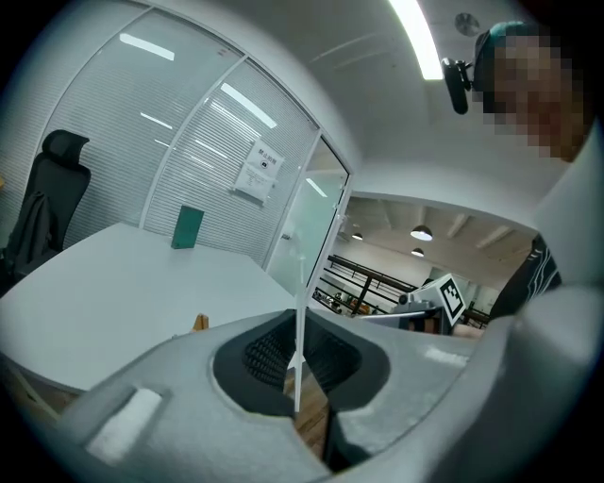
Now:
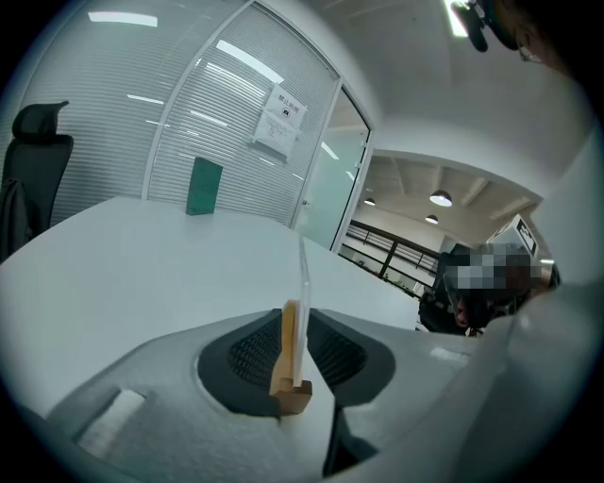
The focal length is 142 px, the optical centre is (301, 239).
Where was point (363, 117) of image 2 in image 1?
[342, 162]
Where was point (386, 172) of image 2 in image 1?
[372, 209]
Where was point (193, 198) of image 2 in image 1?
[178, 235]
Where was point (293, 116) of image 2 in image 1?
[270, 167]
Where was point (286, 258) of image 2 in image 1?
[233, 291]
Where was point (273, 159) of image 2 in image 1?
[251, 204]
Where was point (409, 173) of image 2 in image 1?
[394, 210]
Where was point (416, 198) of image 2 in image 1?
[402, 233]
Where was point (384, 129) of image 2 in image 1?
[364, 172]
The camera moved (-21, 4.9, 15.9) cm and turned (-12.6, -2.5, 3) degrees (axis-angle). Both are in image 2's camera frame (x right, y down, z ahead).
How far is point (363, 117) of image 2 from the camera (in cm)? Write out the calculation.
Same point in image 1: (342, 162)
Lens distortion: too large to triangulate
Depth by eye: about 151.6 cm
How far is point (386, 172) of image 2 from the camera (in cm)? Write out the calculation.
Same point in image 1: (372, 209)
Lens distortion: too large to triangulate
Depth by eye: about 424.3 cm
